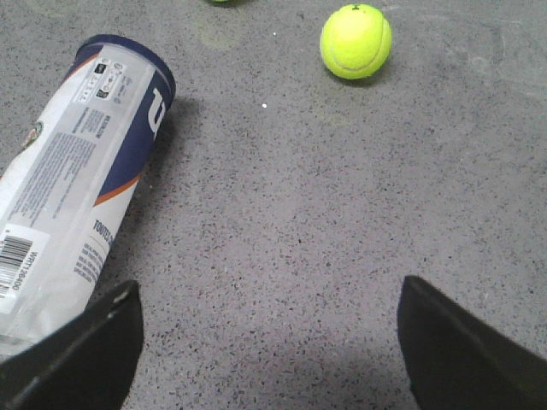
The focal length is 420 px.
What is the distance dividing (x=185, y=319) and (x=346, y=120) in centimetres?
22.6

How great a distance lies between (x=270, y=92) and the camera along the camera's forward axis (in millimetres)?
402

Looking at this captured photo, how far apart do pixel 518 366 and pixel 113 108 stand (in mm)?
273

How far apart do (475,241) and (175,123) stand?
0.264 m

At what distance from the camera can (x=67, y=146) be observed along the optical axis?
257 mm

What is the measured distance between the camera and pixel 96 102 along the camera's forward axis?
0.279 m

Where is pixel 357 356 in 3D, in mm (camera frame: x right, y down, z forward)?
(55, 103, 270)

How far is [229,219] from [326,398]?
13.9 cm

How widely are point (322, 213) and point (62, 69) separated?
0.912 ft

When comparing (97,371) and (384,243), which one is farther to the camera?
(384,243)

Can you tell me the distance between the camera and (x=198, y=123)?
37.3cm

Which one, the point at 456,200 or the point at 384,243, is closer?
the point at 384,243

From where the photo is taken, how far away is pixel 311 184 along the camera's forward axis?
34.4 centimetres

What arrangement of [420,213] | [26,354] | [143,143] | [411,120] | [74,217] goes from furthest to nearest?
[411,120], [420,213], [143,143], [74,217], [26,354]

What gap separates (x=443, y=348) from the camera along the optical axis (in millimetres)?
90

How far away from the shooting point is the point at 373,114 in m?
0.396

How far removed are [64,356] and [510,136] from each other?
0.417 metres

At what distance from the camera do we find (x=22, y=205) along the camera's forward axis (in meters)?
0.231

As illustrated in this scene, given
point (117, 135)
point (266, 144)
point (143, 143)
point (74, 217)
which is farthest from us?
point (266, 144)

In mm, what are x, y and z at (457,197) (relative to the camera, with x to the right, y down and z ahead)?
(154, 2, 348)

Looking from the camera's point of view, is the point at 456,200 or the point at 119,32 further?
the point at 119,32

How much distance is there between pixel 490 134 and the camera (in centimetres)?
39.3

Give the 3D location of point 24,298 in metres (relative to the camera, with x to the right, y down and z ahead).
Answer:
(-0.123, 0.052, 0.213)
